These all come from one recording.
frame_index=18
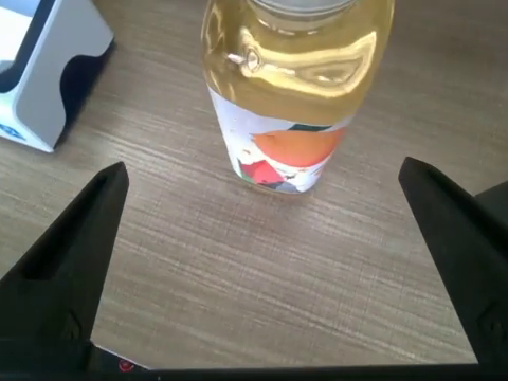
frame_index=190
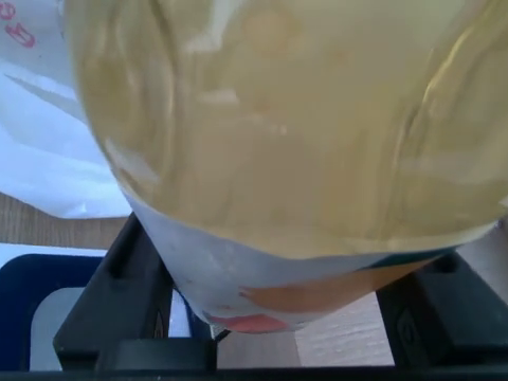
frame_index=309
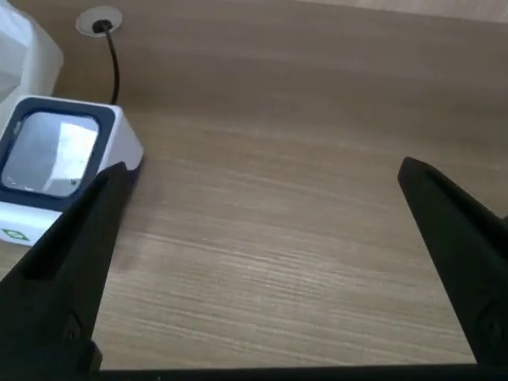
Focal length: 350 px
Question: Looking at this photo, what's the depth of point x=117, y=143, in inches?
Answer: ~10.3 inches

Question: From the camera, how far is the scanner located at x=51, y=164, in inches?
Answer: ~9.6 inches

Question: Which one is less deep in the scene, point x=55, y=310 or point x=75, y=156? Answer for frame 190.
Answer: point x=55, y=310

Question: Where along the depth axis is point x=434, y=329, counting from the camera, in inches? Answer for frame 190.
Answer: ~2.8 inches

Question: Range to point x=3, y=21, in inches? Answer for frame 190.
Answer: ~7.6 inches

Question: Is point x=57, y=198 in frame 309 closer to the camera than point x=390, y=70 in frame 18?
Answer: yes

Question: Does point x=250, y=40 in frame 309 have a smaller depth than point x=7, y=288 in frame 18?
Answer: no

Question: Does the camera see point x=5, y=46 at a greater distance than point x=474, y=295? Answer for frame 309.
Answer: yes

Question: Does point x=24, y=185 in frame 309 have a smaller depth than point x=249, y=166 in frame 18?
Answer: no

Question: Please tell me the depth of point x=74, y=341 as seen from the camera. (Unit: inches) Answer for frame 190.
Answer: ~2.5 inches

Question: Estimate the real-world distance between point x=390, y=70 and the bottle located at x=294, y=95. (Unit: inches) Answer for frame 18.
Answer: ~8.0 inches

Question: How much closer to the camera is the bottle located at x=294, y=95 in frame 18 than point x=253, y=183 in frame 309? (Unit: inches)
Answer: 8.1 inches

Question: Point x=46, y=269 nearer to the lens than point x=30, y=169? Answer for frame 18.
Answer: yes

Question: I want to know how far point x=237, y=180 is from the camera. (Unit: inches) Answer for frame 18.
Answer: ~9.9 inches

